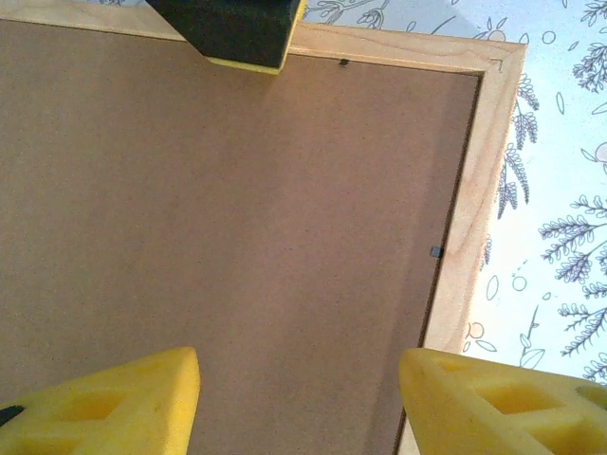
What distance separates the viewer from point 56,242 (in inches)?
8.31

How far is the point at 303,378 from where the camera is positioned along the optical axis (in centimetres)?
16.6

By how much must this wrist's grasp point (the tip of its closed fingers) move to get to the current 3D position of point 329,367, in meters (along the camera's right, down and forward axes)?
(0.008, 0.028, 0.071)

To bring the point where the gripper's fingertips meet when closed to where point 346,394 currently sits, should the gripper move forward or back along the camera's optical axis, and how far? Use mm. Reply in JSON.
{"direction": "forward", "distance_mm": 67}

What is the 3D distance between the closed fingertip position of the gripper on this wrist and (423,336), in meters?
0.081

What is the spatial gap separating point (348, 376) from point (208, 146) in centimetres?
13.6

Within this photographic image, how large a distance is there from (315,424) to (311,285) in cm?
6.1

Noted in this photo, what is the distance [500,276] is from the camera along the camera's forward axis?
0.528 ft

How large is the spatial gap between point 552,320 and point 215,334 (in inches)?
5.91

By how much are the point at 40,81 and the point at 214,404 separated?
226mm

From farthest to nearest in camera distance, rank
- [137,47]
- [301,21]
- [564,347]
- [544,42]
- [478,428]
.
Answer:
1. [137,47]
2. [301,21]
3. [544,42]
4. [564,347]
5. [478,428]

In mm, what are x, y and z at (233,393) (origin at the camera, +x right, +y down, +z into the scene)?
(-34, 78, 172)

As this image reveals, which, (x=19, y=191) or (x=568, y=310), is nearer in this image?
(x=568, y=310)

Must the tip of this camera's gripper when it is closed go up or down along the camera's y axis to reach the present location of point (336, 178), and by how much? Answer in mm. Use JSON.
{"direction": "up", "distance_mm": 58}

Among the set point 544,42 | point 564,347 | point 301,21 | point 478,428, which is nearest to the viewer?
point 478,428

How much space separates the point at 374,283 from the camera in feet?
0.547

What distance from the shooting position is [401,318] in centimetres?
16.2

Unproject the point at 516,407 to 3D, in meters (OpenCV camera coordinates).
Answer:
(0.035, 0.030, 0.061)

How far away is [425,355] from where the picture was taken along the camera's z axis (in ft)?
0.289

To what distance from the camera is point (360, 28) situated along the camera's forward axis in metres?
0.189

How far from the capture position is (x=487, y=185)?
0.164 metres

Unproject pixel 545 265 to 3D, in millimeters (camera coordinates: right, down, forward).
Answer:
(103, 16, 158)

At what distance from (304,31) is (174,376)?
7.07 inches

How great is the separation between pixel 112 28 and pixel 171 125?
0.083 meters

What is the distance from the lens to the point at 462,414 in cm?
6.8

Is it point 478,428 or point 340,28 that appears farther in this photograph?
point 340,28
